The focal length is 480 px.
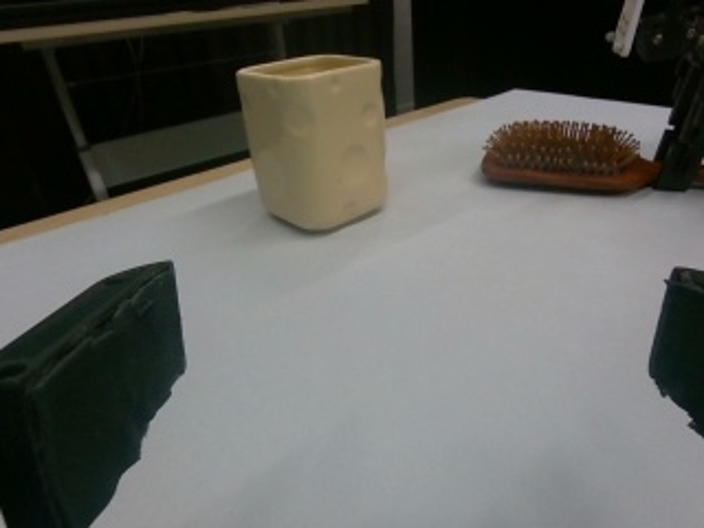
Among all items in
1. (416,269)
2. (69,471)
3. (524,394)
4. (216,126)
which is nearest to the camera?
(69,471)

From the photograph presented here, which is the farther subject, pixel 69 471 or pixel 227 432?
pixel 227 432

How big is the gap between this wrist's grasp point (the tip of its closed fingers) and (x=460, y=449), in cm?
10.0

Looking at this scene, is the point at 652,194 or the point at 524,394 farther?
the point at 652,194

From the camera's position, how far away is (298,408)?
211 millimetres

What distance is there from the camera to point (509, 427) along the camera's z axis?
19.0 cm

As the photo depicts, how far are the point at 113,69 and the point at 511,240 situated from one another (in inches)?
66.42

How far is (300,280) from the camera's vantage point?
0.30 metres

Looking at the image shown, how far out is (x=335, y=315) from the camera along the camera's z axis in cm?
26.7

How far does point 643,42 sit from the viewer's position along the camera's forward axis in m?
0.32

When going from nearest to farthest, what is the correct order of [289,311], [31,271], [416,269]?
[289,311] < [416,269] < [31,271]

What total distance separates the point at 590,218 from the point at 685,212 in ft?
0.23

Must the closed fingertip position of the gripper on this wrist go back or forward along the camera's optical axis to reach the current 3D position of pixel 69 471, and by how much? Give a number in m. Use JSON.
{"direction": "back", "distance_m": 0.050}

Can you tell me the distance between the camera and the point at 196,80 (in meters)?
1.76

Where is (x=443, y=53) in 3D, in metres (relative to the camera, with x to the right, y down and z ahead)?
(0.285, -0.654, 1.472)

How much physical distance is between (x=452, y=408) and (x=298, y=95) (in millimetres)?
208

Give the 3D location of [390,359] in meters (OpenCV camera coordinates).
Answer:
(0.019, 0.047, 0.232)

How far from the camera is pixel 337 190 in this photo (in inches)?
13.34

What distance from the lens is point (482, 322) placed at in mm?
250

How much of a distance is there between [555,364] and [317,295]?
0.447 ft

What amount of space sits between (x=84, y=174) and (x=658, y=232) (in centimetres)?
175.2

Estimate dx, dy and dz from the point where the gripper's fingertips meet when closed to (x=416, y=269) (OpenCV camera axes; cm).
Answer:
(2.7, -0.4, 18.9)

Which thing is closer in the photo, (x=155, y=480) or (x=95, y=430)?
(x=95, y=430)

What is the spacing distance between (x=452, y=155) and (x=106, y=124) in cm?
154.3

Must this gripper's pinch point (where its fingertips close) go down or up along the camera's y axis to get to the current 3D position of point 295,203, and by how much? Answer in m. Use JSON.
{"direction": "up", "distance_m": 0.051}

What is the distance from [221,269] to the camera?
1.066ft

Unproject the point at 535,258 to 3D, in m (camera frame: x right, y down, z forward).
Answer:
(0.117, -0.003, 0.300)
